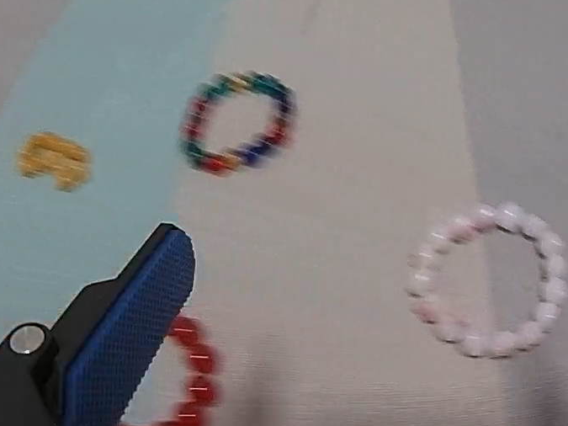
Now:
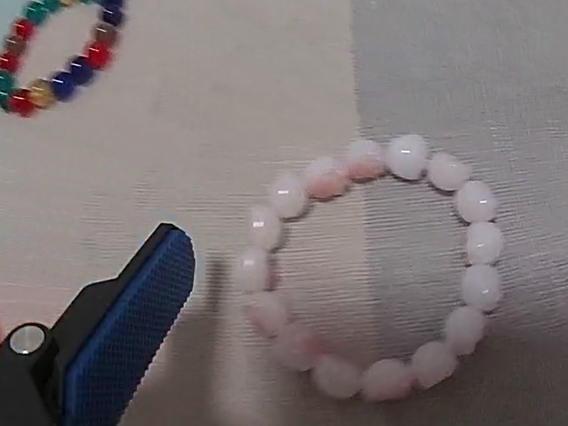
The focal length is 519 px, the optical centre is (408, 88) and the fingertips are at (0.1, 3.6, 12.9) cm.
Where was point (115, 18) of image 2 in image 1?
[288, 109]
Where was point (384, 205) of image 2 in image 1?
[496, 246]
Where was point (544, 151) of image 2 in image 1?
out of view
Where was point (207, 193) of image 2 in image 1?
[381, 236]
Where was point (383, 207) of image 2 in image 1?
[495, 247]
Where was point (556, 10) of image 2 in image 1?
out of view
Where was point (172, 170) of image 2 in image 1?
[353, 223]
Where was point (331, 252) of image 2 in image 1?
[466, 272]
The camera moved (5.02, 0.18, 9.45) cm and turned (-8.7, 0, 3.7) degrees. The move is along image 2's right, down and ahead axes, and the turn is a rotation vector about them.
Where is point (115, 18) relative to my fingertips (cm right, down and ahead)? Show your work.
Same point in image 1: (288, 109)
Lens distortion: too large to triangulate
Depth ≈ 17.9 cm
Right of the camera ≈ -11.5 cm
Down from the camera ≈ -2.7 cm
Offset = (right, down, depth) − fingertips = (-11.5, -2.7, 17.9) − (0.1, 3.6, 12.9) = (-11.6, -6.3, 5.0) cm
Between the fingers? no
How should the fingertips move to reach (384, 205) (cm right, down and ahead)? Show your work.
Same point in image 1: (496, 246)
Lens distortion: small
Corrected for the turn = (496, 246) rotated by (8.7, 0, -3.7) degrees = (500, 157)
Disparity in x = 500 − 384 = 116 px
Pixels from centre = 500 − 408 = 92 px
Depth = (focal length × move right − pixels from centre × move ahead) ÷ disparity = (519 × 5.02 − 92 × 9.45) ÷ 116 = (2605.38 − 869.4) ÷ 116 = 1735.98 ÷ 116 = 15.0 cm
Right of the camera = (x − centre x) × depth ÷ focal length = (384 − 408) × 15.0 ÷ 519 = -0.7 cm
Down from the camera = (y − centre y) × depth ÷ focal length = (205 − 88) × 15.0 ÷ 519 = 3.4 cm
Offset = (right, down, depth) − fingertips = (-0.7, 3.4, 15.0) − (0.1, 3.6, 12.9) = (-0.8, -0.2, 2.1) cm
Between the fingers? no
